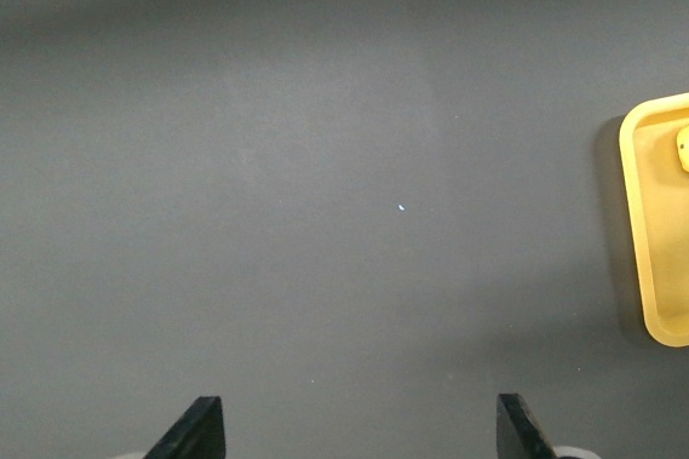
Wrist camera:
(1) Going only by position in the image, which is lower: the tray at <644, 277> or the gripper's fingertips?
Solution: the gripper's fingertips
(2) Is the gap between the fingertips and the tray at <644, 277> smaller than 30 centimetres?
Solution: no
